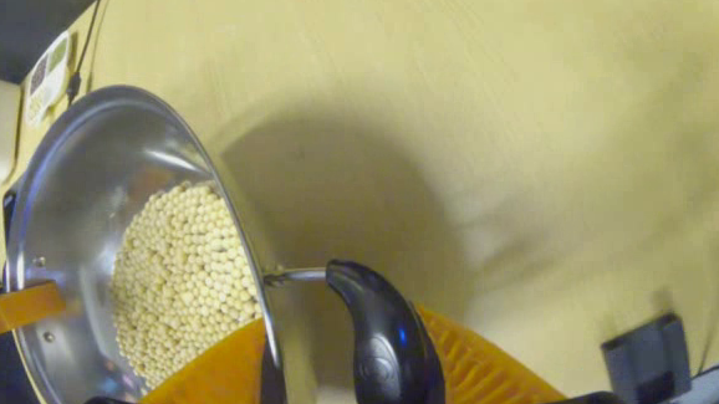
Determine the distance from pixel x=240, y=105 to pixel x=589, y=372. (Unit: cm) Tell me briefly. Close to 36.8 centimetres.
Is pixel x=381, y=110 nearer the camera than pixel x=589, y=372 is? No
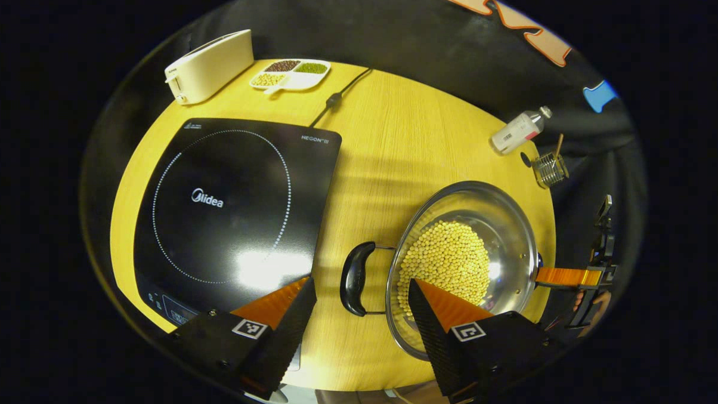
Determine the distance from pixel x=444, y=182 to pixel x=318, y=76. (Unit: cm) Tell me briefly. Close to 31.6 centimetres.
Is pixel x=335, y=122 nearer the camera than pixel x=207, y=221 is? No
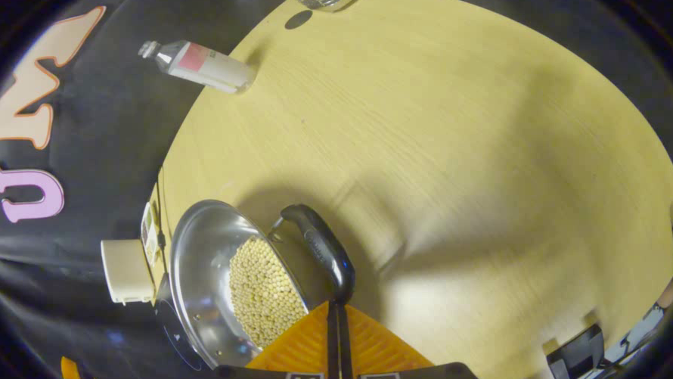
Determine the distance from pixel x=199, y=292 to pixel x=370, y=367. (Unit: cm) Tell me briefly. Close to 29.0 centimetres.
Is pixel x=376, y=203 nearer the camera than pixel x=296, y=69 is? Yes
